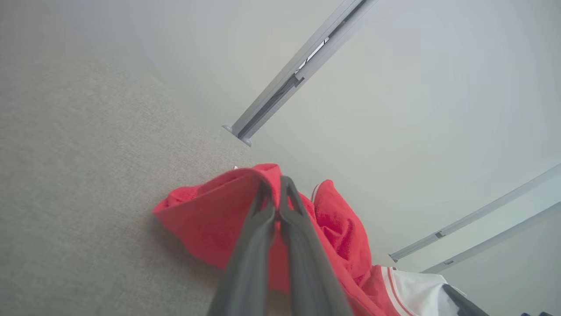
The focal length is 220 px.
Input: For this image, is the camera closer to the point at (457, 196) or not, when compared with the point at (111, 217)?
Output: No
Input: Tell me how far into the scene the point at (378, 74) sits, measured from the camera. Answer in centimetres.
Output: 60.8cm
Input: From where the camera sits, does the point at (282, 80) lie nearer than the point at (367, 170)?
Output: Yes
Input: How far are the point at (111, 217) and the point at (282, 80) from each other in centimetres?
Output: 54.1cm
